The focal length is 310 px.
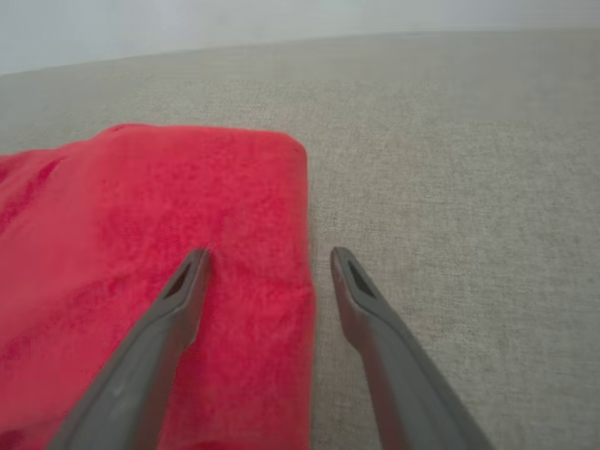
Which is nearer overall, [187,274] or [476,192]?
[187,274]

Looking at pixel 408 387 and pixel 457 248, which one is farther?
pixel 457 248

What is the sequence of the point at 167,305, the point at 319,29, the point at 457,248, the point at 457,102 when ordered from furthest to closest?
the point at 319,29 > the point at 457,102 > the point at 457,248 > the point at 167,305

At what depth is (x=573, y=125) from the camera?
0.566 feet

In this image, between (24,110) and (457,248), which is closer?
(457,248)

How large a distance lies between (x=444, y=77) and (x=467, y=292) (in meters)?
0.169

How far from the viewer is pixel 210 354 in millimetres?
91

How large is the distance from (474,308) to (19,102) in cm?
40.6

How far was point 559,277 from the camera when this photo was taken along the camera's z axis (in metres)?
0.121

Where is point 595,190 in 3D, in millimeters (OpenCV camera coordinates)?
(135, -16, 143)

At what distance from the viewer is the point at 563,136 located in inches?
6.61

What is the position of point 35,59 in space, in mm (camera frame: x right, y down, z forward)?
(-521, -328, 551)

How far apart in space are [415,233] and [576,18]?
17.75 inches

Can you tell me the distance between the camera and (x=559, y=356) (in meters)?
0.106

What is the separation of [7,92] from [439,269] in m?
0.441

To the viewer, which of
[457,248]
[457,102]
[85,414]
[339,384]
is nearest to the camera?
[85,414]

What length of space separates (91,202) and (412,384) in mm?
115

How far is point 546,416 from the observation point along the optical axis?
0.316 ft

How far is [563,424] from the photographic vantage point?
0.095 m

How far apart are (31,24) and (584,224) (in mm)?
792

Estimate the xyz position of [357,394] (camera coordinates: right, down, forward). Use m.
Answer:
(0.019, 0.057, 0.105)

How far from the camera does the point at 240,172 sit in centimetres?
11.3

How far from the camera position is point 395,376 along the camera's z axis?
0.066m
